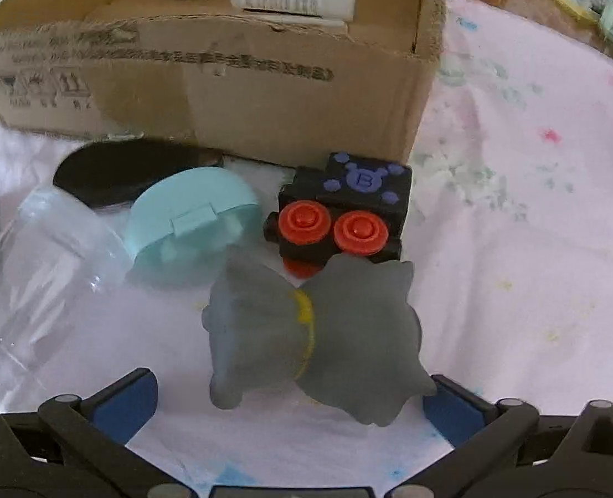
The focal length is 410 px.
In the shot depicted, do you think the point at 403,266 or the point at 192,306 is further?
the point at 192,306

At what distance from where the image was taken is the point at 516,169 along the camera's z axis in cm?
21.1

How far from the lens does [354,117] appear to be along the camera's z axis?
155mm

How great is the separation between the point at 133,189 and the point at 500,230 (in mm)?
176

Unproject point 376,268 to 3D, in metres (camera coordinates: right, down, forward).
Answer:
(0.023, 0.006, 0.134)

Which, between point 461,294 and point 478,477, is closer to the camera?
point 478,477

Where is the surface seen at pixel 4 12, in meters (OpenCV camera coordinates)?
(-0.182, -0.152, 0.171)

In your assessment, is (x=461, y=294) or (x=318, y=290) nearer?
(x=318, y=290)

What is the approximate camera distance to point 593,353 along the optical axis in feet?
0.52

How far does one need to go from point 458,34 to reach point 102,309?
31.3 centimetres

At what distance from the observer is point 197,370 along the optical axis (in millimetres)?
147

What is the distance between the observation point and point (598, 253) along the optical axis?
0.19 metres

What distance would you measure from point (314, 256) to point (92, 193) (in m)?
0.11

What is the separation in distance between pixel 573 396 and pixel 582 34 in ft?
1.36

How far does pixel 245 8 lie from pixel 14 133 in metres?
0.17

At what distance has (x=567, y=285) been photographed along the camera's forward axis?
0.575ft

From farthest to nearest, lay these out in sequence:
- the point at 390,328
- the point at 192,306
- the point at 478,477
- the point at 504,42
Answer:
the point at 504,42
the point at 192,306
the point at 390,328
the point at 478,477

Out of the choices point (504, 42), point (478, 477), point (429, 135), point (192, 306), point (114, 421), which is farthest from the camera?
point (504, 42)

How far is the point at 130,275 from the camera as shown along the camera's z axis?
16.5cm

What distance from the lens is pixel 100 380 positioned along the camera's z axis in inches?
5.58

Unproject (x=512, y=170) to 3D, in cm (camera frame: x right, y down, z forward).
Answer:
(11.6, -4.6, 21.0)

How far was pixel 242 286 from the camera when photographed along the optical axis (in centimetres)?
11.2

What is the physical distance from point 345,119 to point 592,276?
0.494 feet
